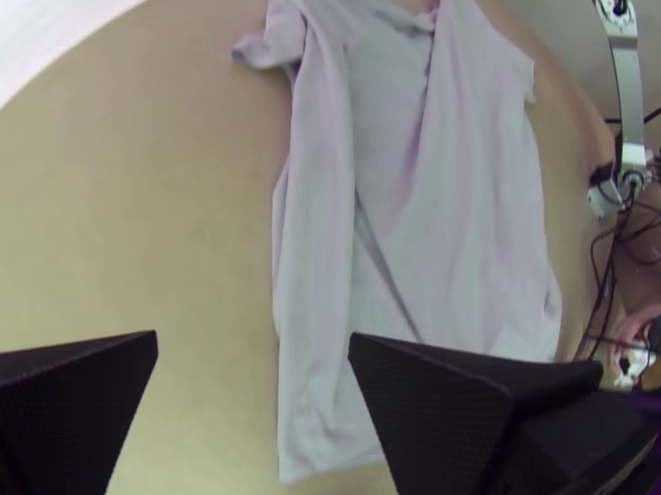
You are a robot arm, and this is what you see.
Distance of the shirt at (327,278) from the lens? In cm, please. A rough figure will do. 30 centimetres
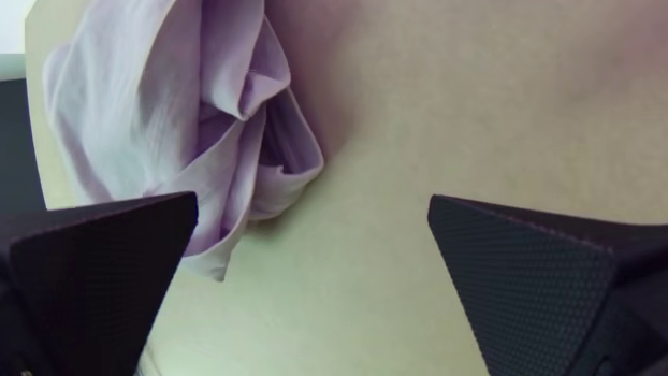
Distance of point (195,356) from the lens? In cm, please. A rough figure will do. 36 centimetres
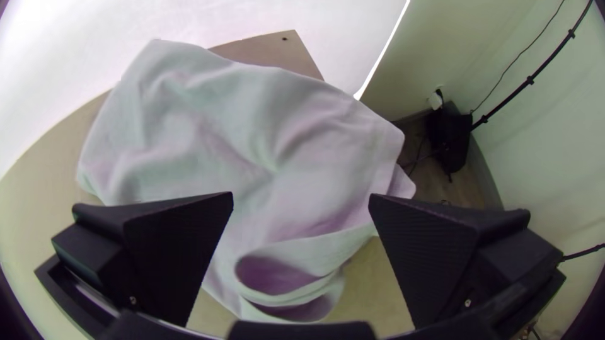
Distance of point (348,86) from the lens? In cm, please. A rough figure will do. 61 centimetres
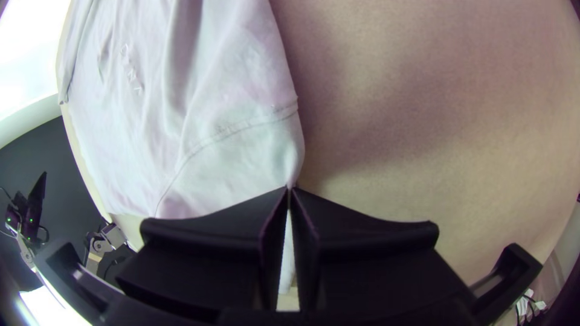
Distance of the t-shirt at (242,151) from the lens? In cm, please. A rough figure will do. 11 centimetres
